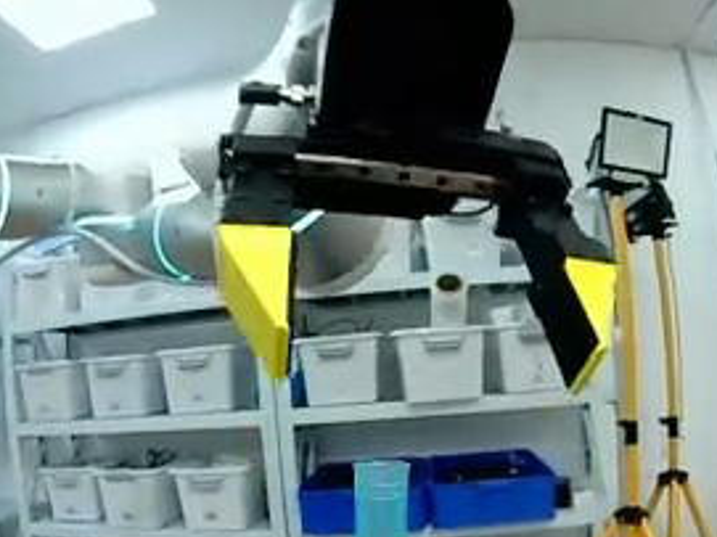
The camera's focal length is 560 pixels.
please estimate depth for the surface at x=48, y=403
Tell me briefly.
Approximately 1.95 m.
please estimate depth for the surface at x=530, y=411
Tell me briefly.
Approximately 2.21 m.
please estimate depth for the surface at x=308, y=72
Tell me briefly.
Approximately 0.28 m.
please estimate depth for the surface at x=202, y=91
Tell me briefly.
Approximately 2.70 m.
please estimate depth for the surface at x=239, y=408
Tell me briefly.
Approximately 1.91 m.
please estimate depth for the surface at x=623, y=67
Tell me briefly.
Approximately 2.47 m.
distance the surface at x=308, y=72 and the surface at x=530, y=411
Tell me briefly.
Close to 2.18 m.
